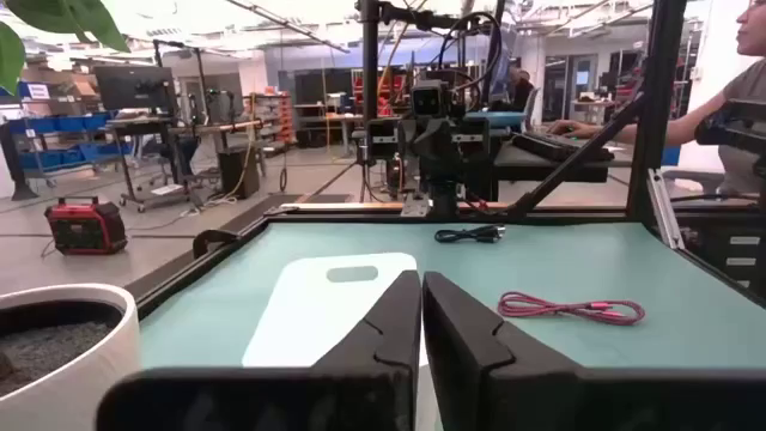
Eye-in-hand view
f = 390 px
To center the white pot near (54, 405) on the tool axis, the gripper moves 15.5 cm left and 7.9 cm down.
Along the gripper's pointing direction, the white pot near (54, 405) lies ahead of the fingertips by 3.3 cm.
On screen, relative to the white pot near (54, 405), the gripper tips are higher.
